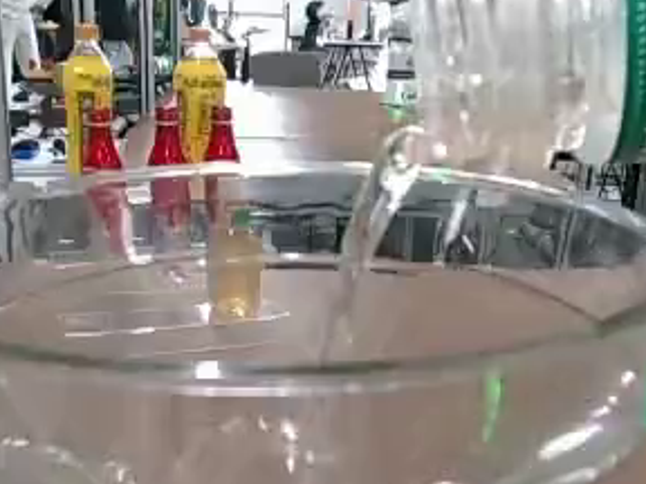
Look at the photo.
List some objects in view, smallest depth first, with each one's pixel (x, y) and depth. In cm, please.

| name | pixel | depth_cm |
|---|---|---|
| yellow oil bottle | [200, 77] | 103.8 |
| yellow oil bottle | [86, 77] | 106.2 |
| red bottle | [167, 149] | 106.5 |
| red bottle | [99, 153] | 108.2 |

